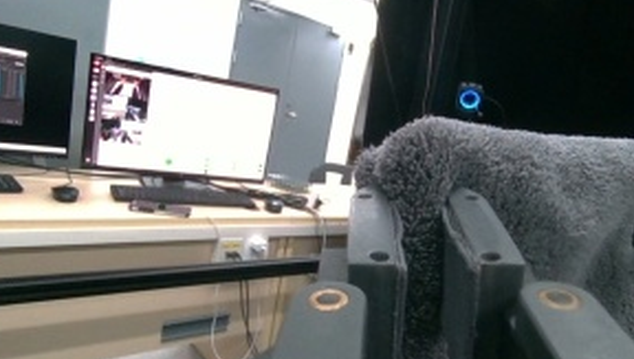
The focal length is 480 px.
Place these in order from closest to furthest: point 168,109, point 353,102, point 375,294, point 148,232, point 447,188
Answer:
point 375,294, point 447,188, point 148,232, point 168,109, point 353,102

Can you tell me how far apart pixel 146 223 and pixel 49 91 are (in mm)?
541

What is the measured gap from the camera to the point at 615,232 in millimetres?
155

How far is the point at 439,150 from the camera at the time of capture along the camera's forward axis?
0.11 metres

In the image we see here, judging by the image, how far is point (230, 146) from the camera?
178.4 cm

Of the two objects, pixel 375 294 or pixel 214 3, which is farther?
pixel 214 3

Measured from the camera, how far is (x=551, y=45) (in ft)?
3.98

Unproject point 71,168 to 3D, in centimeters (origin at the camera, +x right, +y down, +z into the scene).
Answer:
(-77.8, -3.3, 160.5)

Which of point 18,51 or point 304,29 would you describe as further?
point 304,29

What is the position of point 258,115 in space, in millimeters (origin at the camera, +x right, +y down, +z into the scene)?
(-210, -234, 1804)

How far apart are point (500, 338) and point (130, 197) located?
1499 mm

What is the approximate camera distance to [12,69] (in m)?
1.45

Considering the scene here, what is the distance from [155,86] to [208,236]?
54.8 centimetres

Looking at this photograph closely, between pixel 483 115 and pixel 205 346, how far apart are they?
1130 mm

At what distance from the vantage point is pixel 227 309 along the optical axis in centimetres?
156.7

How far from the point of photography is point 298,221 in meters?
1.62

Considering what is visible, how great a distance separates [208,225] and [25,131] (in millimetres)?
617

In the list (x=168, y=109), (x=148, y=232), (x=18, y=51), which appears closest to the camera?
(x=148, y=232)

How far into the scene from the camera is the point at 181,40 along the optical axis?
417.4cm

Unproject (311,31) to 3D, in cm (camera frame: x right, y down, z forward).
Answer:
(-4.3, -150.2, 496.8)

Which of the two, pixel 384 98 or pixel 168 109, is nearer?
pixel 384 98

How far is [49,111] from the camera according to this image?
4.997ft

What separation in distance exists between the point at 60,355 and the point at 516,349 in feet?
4.88
